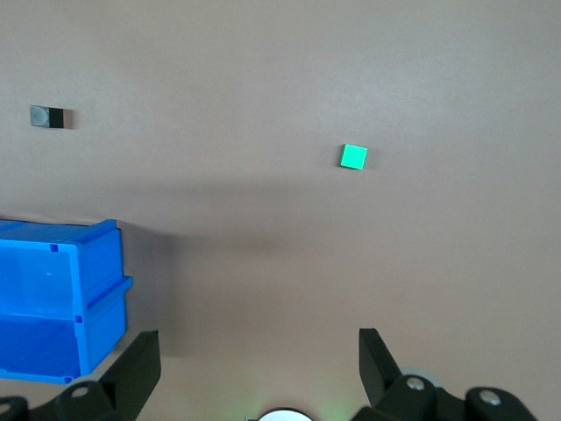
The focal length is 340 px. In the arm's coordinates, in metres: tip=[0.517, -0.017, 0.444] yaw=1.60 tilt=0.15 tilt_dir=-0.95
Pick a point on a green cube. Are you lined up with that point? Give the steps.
Green cube: pixel (353, 157)
Going straight down, the gripper lands at: (306, 195)
Offset right in the picture ≈ 0.077 m
Offset up in the picture ≈ 0.067 m
Picture right, in the arm's axes = (cos(yaw), sin(yaw)) = (cos(1.60), sin(1.60)) = (-0.029, 1.000)
Picture up, in the arm's axes = (-sin(yaw), cos(yaw)) = (-1.000, -0.029)
Move = offset right * picture right + offset up * picture up = 0.077 * (-0.029, 1.000) + 0.067 * (-1.000, -0.029) = (-0.069, 0.075) m
New position = tip + move = (0.517, -0.017) + (-0.069, 0.075) = (0.448, 0.058) m
Distance to move = sqrt((-0.069)^2 + 0.075^2) = 0.102 m
Lined up (within 0.02 m)? 0.102 >= 0.02, so no
